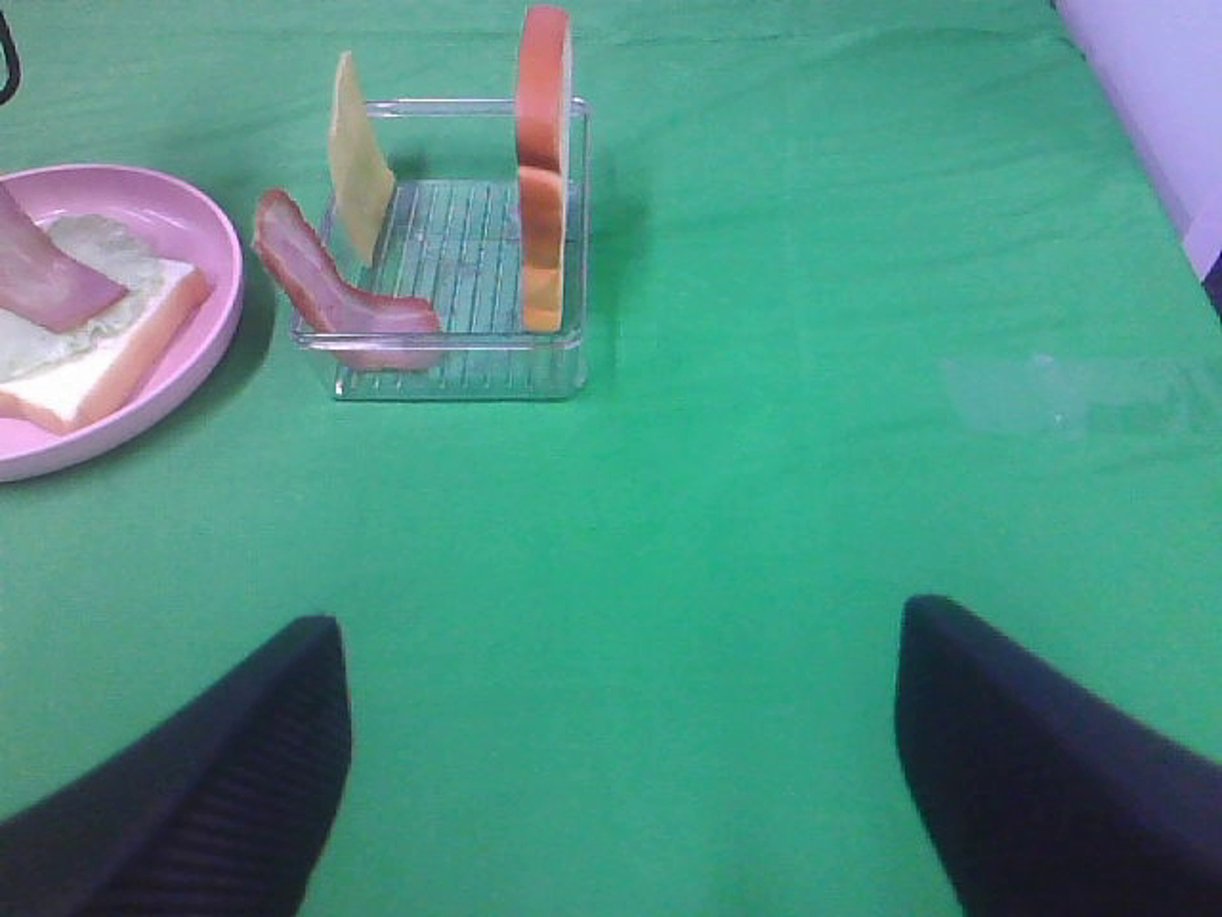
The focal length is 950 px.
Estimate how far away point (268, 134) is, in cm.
60.3
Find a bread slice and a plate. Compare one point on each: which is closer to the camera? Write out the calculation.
Bread slice: at (73, 392), depth ≈ 43.7 cm
Plate: at (172, 214), depth ≈ 52.7 cm
Compare the depths: 43.7 < 52.7
Closer: bread slice
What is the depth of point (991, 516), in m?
0.420
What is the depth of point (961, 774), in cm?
10.3
